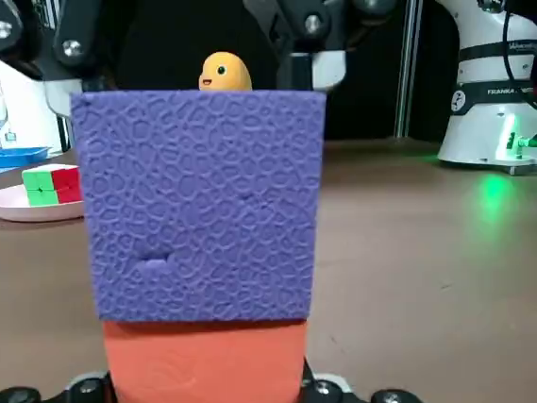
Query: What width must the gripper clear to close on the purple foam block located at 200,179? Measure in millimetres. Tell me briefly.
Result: The purple foam block located at 200,179 is approximately 56 mm in width.
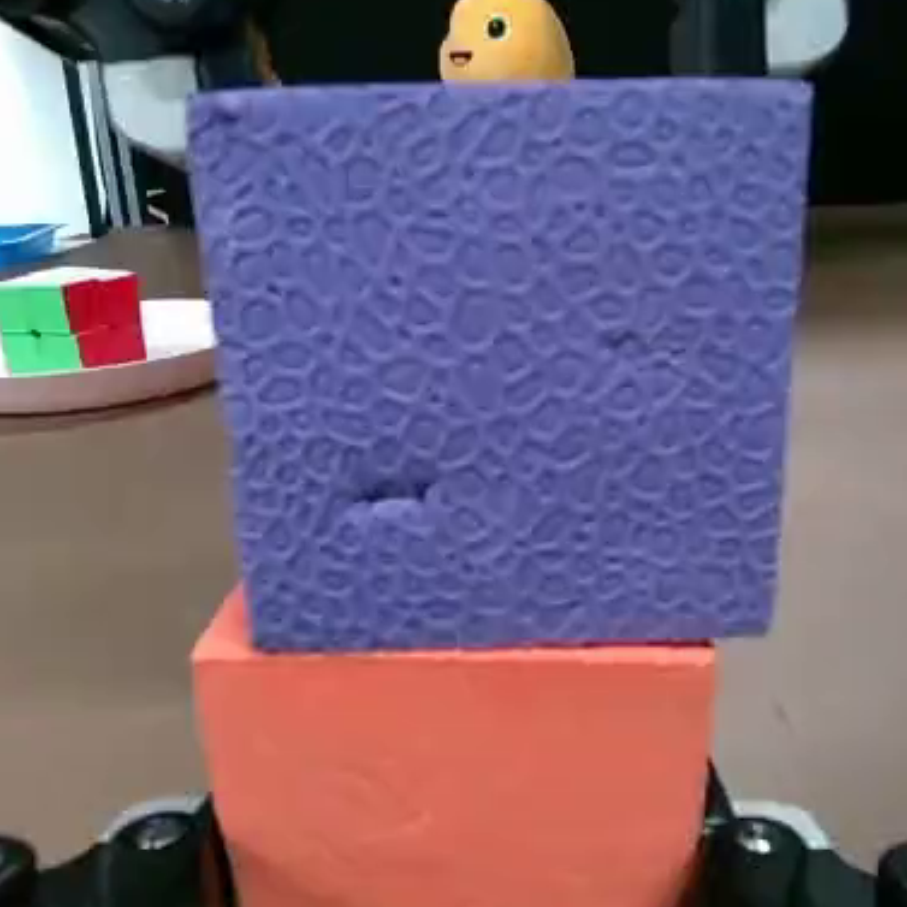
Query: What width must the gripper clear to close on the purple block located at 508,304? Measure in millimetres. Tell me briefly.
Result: The purple block located at 508,304 is approximately 53 mm in width.
